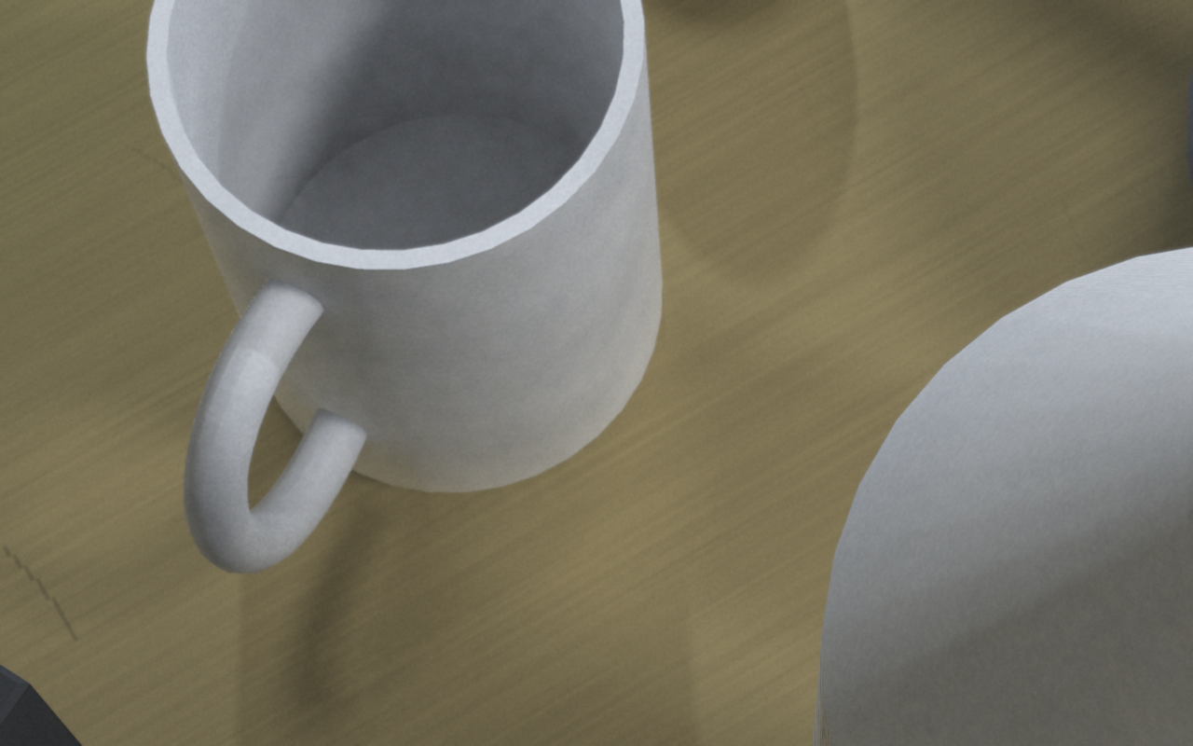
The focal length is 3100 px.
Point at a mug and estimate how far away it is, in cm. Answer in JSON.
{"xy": [402, 172], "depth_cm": 57.2}
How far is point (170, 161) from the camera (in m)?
0.58
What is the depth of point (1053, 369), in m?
0.28
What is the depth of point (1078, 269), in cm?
56.3
